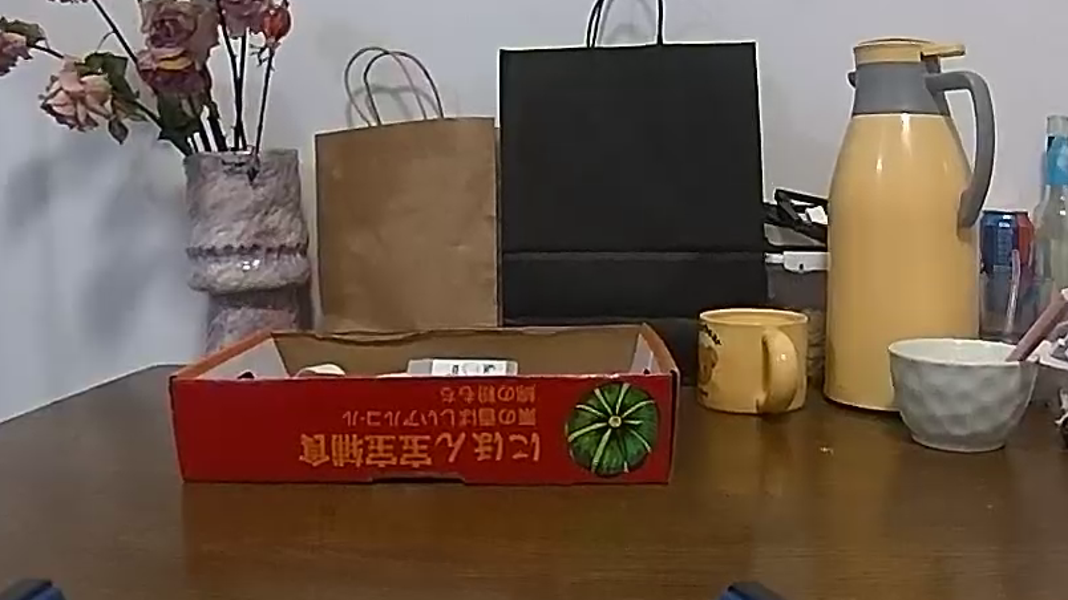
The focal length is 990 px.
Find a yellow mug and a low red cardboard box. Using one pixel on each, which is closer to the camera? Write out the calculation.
Yellow mug: at (753, 359), depth ≈ 77.0 cm
Low red cardboard box: at (425, 429), depth ≈ 62.2 cm
Depths: 62.2 < 77.0
Closer to the camera: low red cardboard box
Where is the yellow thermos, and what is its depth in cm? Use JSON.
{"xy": [910, 223], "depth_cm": 72.0}
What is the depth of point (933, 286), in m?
0.722
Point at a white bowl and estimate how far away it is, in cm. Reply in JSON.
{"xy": [959, 392], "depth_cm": 60.5}
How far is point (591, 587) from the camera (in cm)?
45.5
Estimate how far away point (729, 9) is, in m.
0.956
